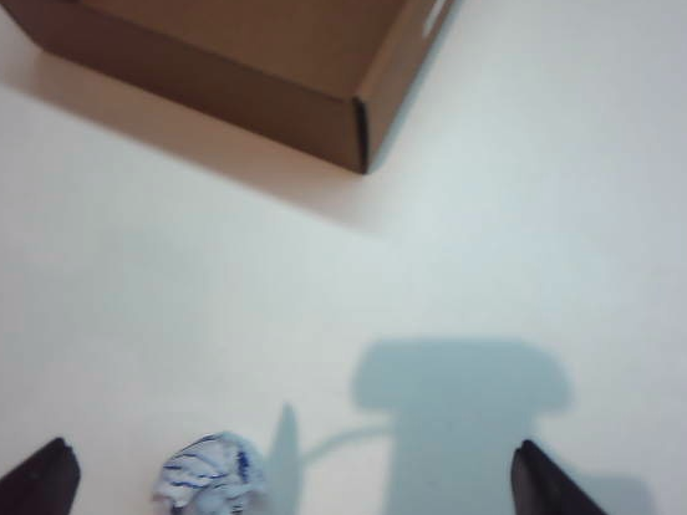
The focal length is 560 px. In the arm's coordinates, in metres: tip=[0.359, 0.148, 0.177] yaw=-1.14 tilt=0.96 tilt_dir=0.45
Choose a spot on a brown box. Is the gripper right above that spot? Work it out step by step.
Brown box: pixel (296, 42)
Going straight down, the gripper lands at: (340, 476)
Gap right in the picture ≈ -0.030 m
Gap up in the picture ≈ 0.217 m
Picture right, in the arm's axes = (cos(yaw), sin(yaw)) = (cos(-1.14), sin(-1.14)) = (0.418, -0.909)
Picture up, in the arm's axes = (-sin(yaw), cos(yaw)) = (0.909, 0.418)
Move = gap right × picture right + gap up × picture up = -0.030 × (0.418, -0.909) + 0.217 × (0.909, 0.418) = (0.185, 0.118) m
New position = tip + move = (0.359, 0.148) + (0.185, 0.118) = (0.544, 0.266) m
Distance to move = √(0.185² + 0.118²) = 0.219 m
Lined up (within 0.02 m)? 0.219 ≥ 0.02, so no
